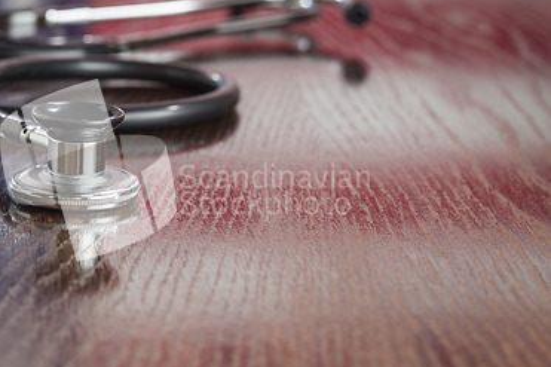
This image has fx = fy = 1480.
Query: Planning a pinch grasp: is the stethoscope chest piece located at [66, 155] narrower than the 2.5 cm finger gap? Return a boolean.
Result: False
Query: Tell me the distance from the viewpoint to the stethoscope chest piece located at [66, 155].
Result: 52.8 cm.
